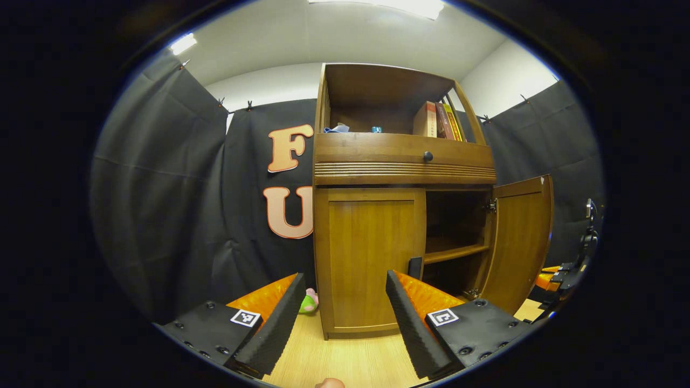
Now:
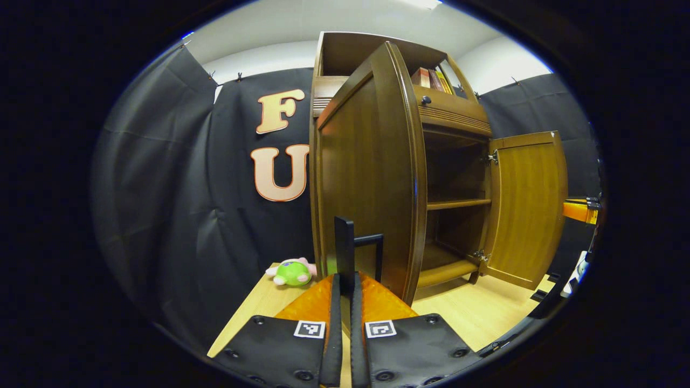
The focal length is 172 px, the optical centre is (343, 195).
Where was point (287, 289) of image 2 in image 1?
hidden
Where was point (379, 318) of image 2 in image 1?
on the gripper
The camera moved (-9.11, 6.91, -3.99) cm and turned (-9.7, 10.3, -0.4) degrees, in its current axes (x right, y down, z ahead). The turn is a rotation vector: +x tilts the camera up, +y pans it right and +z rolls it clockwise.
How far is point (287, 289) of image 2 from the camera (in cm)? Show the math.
Same point in image 1: hidden, so can't triangulate
Estimated depth ≈ 52.7 cm
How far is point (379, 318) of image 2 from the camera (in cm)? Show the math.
Same point in image 1: it moves with the camera, so can't triangulate
Estimated depth ≈ 7.3 cm
